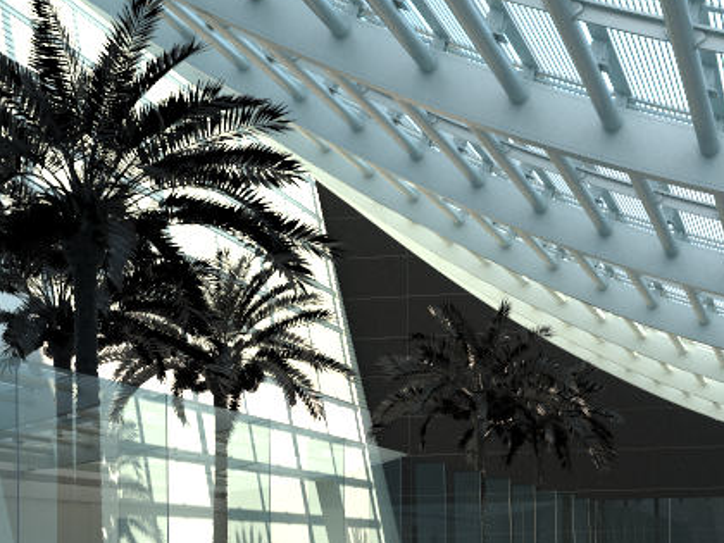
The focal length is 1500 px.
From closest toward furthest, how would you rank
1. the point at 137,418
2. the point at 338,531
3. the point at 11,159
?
the point at 137,418 < the point at 11,159 < the point at 338,531

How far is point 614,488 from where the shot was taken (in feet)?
145

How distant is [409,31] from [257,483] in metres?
5.87

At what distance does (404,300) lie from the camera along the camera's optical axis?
4722cm

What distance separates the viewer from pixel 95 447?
45.0 feet

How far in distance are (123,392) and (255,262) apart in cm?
2628

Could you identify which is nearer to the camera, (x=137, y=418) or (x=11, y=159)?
(x=137, y=418)

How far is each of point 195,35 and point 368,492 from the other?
22.8ft

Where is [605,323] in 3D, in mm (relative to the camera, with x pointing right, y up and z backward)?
(5256, -1083, -32465)

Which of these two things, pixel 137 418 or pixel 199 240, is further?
pixel 199 240

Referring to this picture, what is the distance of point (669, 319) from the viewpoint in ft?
85.4

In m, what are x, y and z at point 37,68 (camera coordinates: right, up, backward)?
(-3.39, 2.08, -17.11)

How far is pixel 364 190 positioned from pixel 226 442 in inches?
473

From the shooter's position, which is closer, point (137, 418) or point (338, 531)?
point (137, 418)

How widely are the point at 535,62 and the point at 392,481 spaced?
31.6 feet

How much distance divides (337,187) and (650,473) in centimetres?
1506

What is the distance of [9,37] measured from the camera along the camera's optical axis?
3045 centimetres

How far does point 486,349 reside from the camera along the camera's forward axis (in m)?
33.7

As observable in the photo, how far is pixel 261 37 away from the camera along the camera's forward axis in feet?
51.3

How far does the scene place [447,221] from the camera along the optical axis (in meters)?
27.5

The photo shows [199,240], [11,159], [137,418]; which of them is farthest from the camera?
[199,240]

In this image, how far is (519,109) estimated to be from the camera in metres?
14.7

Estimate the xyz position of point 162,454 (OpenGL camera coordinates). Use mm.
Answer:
(-1948, -1805, -15048)
